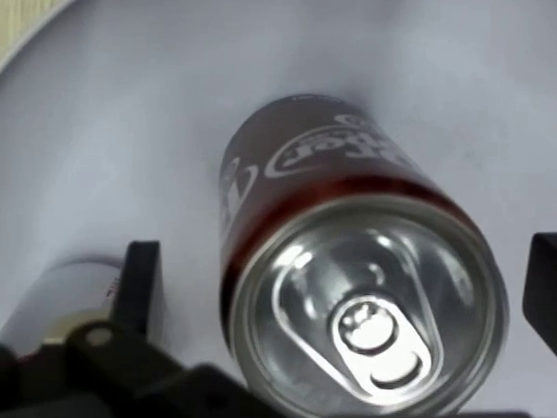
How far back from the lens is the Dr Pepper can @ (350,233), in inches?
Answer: 5.5 in
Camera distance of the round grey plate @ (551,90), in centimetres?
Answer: 23.4 cm
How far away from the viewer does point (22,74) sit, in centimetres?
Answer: 21.1 cm
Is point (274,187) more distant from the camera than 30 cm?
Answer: no
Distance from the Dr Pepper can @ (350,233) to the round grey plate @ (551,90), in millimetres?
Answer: 127 mm
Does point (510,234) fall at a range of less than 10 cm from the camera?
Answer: no
